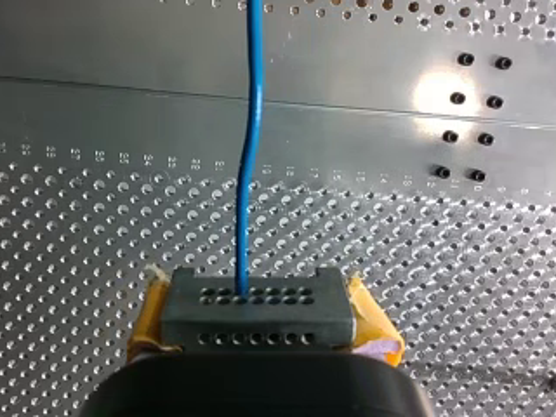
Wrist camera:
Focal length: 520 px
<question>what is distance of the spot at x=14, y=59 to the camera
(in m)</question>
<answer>0.404 meters</answer>
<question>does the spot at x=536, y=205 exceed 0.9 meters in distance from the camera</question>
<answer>no</answer>
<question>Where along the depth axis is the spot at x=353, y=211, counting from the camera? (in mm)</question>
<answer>456 millimeters</answer>
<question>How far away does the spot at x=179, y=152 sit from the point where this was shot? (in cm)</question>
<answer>43.2 centimeters</answer>
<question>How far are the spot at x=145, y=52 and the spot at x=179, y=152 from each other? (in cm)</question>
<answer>8.1 centimeters</answer>
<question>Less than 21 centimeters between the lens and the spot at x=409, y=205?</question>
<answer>no</answer>
